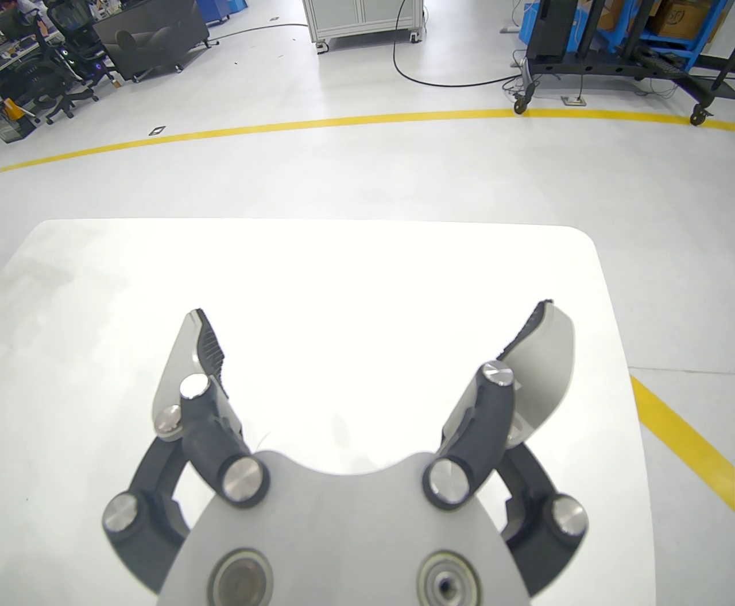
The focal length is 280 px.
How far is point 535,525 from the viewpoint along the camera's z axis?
0.212 ft

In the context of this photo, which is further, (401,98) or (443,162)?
(401,98)

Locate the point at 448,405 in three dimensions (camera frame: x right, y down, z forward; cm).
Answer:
(8.6, 10.8, 26.0)

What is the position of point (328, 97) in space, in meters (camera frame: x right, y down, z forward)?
(-0.215, -1.367, 1.849)

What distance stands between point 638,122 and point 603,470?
6.634 feet

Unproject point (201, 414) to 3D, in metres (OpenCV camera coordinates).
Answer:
(-0.046, 0.035, 0.077)

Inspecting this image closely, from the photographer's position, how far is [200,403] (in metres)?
0.080

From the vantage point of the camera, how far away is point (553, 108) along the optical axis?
1.458 meters

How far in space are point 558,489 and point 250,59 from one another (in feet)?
11.405

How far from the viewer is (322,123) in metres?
1.685

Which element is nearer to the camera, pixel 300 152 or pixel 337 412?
pixel 337 412

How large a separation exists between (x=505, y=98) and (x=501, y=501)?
206.9 centimetres

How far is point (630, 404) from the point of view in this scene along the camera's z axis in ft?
0.765

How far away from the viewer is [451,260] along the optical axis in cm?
33.6

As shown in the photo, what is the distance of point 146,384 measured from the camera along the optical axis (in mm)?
320

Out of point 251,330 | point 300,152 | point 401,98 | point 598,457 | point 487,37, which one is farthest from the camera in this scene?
point 487,37

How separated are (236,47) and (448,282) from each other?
3761 millimetres

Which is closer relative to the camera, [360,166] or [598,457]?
[598,457]

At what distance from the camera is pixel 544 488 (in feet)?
0.241

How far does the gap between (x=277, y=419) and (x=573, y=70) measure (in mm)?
2244

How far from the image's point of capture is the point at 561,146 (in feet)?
4.221

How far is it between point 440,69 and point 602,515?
2496mm

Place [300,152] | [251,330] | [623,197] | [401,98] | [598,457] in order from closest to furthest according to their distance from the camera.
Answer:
[598,457] < [251,330] < [623,197] < [300,152] < [401,98]
